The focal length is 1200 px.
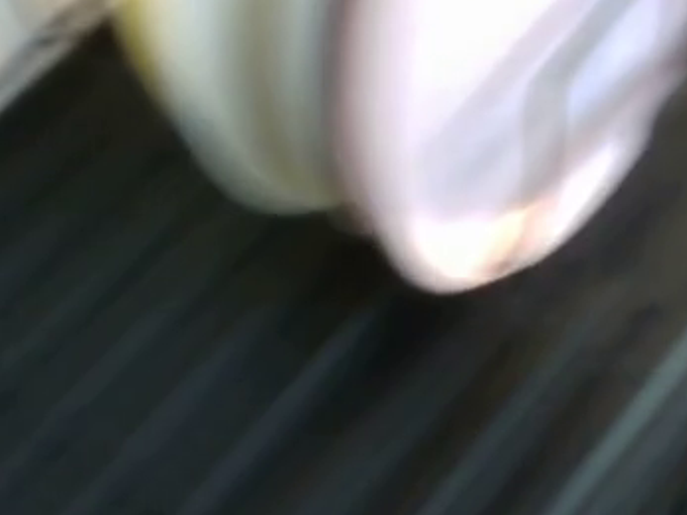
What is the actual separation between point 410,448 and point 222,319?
9.4cm

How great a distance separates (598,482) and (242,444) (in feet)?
0.413

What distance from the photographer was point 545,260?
1.522 feet

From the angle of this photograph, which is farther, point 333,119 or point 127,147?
point 127,147

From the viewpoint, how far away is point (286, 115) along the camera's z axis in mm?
362

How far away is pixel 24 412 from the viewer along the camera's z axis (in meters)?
0.456

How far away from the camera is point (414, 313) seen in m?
0.458

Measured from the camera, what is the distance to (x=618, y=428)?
409mm

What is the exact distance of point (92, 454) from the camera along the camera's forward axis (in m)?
0.442

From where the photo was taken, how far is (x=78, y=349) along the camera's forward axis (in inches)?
18.44

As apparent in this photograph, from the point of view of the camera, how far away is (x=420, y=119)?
1.189 ft

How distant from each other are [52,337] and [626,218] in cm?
22.9

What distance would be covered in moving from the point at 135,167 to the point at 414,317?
5.76 inches

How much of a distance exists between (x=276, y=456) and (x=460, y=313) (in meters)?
0.088

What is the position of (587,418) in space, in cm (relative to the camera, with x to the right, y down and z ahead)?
(8.4, 5.6, 42.0)

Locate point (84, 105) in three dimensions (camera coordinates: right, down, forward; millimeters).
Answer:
(-117, -69, 542)

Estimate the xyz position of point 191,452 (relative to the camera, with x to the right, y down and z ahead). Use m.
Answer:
(-0.055, 0.071, 0.436)

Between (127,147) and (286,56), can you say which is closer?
(286,56)

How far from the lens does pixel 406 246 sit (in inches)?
15.20

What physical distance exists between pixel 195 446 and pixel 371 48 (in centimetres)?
17.4
